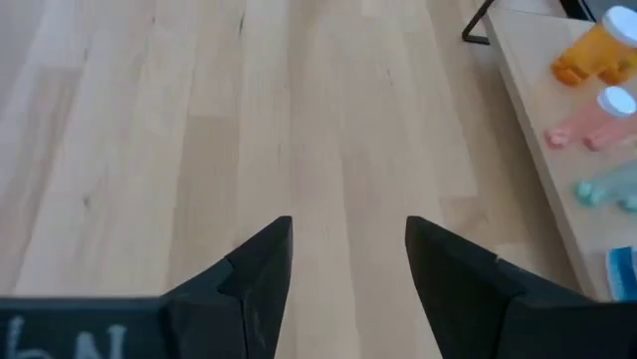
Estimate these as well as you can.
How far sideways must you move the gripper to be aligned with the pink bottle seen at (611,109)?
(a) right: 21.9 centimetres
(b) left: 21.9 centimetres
a
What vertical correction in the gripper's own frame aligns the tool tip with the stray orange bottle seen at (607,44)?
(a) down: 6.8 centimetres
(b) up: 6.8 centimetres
b
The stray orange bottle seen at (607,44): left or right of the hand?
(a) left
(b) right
b
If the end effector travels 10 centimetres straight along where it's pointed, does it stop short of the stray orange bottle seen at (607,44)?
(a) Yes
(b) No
a
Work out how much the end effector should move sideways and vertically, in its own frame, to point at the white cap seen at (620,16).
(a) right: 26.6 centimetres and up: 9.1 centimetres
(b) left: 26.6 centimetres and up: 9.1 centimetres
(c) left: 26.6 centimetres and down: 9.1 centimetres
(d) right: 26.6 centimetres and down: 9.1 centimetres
a
